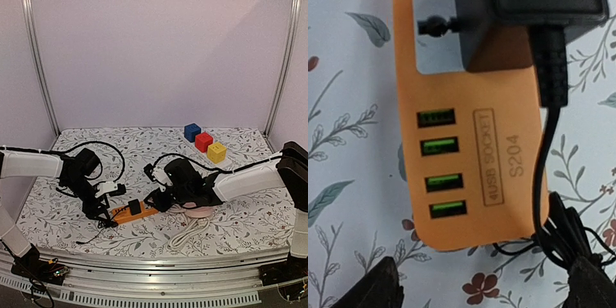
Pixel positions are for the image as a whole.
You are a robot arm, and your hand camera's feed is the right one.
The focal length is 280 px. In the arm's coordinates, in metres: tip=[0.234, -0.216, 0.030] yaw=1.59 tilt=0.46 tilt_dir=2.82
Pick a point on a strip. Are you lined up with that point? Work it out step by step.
Strip: pixel (470, 143)
Spot straight below the gripper: (473, 241)
Offset right in the picture ~ -0.005 m
Offset up in the picture ~ 0.048 m
Picture right, in the arm's axes = (cos(yaw), sin(yaw)) = (cos(1.59), sin(1.59)) = (-0.019, 1.000)
Picture up, in the arm's axes = (-sin(yaw), cos(yaw)) = (-1.000, -0.019)
Move = offset right * picture right + offset up * picture up = -0.005 * (-0.019, 1.000) + 0.048 * (-1.000, -0.019) = (-0.048, -0.006) m
Goal = tip + move = (0.234, -0.216) + (-0.048, -0.006) = (0.186, -0.222) m
Distance to move = sqrt((-0.048)**2 + (-0.006)**2) = 0.048 m
Lined up (within 0.02 m)? 0.048 >= 0.02, so no
